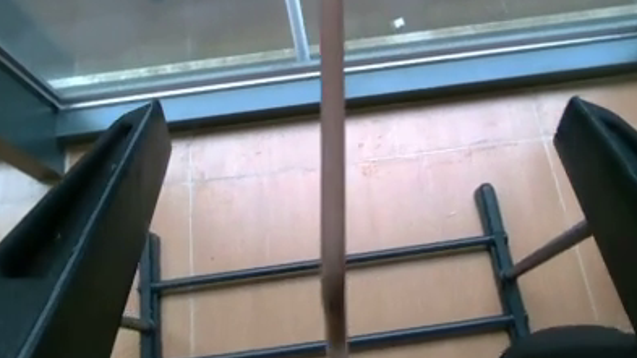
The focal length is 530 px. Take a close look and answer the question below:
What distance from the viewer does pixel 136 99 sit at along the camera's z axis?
127.8cm

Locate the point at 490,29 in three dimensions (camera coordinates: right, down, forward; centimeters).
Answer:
(40.1, -34.9, 120.6)

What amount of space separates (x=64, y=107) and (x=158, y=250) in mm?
426

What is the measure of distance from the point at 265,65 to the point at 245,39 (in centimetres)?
11.1

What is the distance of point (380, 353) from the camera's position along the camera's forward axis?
42.88 inches

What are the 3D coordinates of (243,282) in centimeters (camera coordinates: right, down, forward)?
(-16.0, 22.1, 115.7)

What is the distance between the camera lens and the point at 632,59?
1.235 metres

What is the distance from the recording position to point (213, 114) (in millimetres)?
1247

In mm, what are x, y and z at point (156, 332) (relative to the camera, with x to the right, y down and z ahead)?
(-334, 316, 1117)

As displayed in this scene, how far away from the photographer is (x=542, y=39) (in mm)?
1249

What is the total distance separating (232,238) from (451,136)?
0.559 metres

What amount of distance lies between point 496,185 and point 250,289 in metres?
0.592

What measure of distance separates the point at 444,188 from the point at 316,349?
444 mm

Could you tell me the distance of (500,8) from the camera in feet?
3.699

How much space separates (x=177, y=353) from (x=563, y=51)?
3.672 feet

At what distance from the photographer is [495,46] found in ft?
4.109

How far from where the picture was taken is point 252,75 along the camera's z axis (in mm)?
1267

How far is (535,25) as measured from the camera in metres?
1.211
